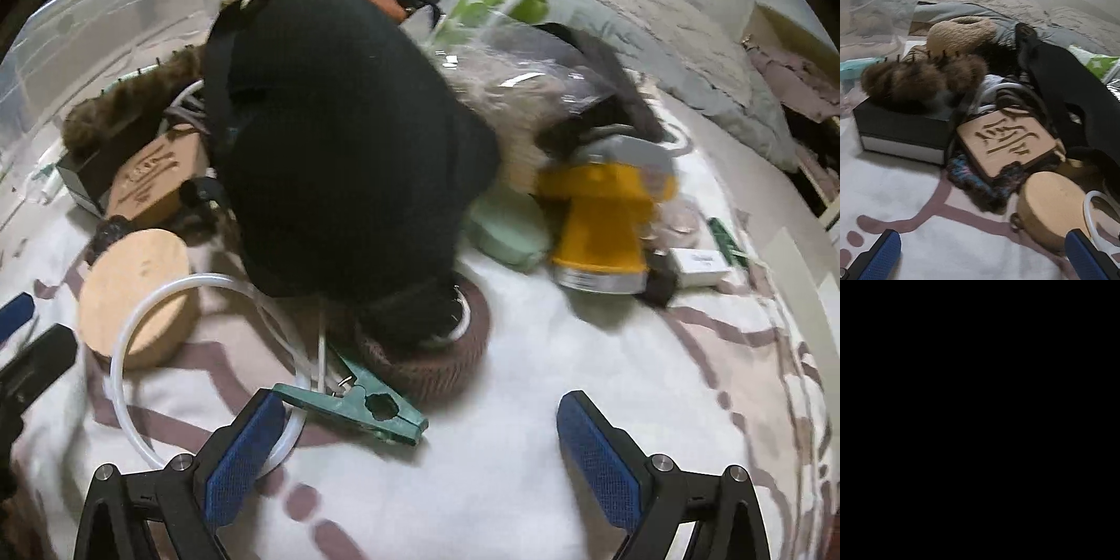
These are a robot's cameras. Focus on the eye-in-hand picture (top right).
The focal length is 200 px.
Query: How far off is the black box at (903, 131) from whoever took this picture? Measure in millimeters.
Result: Close to 154 mm.
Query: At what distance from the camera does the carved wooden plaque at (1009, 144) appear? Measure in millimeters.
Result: 171 mm or so.
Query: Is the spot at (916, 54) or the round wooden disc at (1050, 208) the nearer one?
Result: The round wooden disc at (1050, 208) is closest.
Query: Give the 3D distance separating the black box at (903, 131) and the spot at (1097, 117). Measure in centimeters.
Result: Estimated: 18.4 cm.
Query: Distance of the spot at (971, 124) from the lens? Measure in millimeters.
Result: About 182 mm from the camera.
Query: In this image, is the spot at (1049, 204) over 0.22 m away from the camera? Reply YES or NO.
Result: NO
